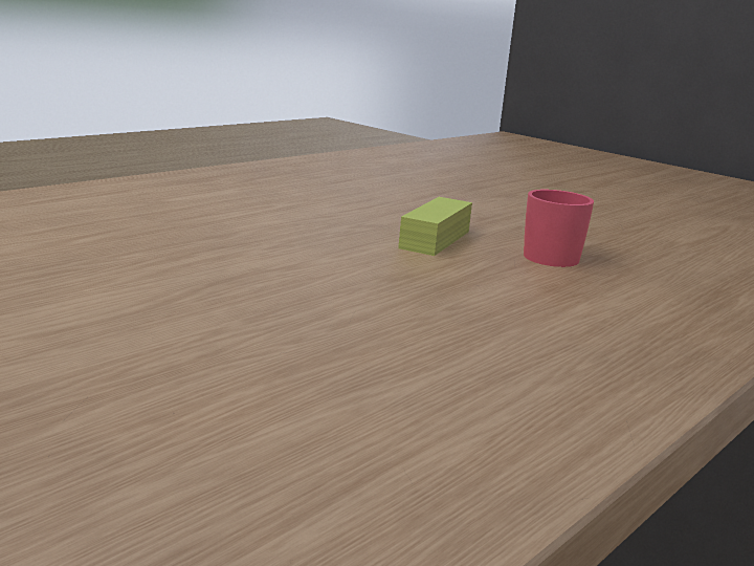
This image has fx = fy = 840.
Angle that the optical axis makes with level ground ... 19°
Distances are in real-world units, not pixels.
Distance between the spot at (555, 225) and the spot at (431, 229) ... 3.2 inches
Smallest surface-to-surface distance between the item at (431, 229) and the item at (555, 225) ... 1.9 inches
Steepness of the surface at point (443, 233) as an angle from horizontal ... 90°
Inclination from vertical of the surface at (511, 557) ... 90°
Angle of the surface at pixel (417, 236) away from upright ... 0°
